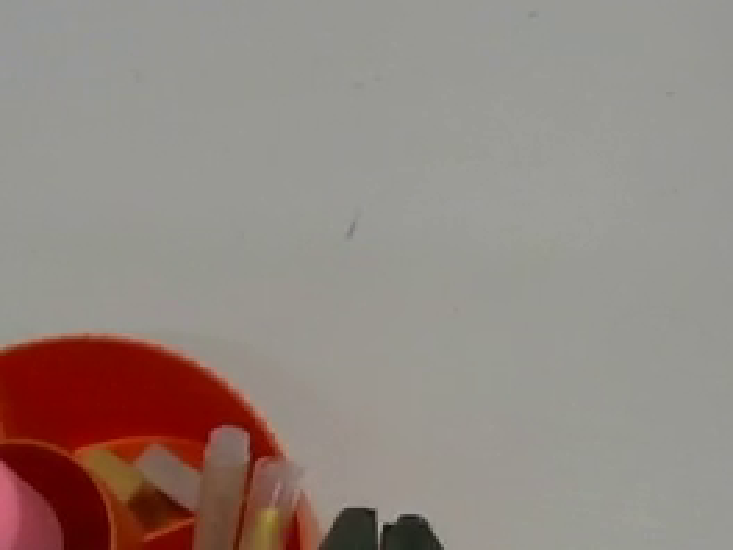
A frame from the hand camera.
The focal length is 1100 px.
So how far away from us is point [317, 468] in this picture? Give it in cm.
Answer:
39.3 cm.
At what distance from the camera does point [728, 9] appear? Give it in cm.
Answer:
48.0 cm.
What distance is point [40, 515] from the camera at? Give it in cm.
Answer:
24.6 cm.
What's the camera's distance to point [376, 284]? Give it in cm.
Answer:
43.1 cm.
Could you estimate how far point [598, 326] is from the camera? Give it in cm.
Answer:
40.8 cm.
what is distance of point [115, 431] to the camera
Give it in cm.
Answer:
35.1 cm.
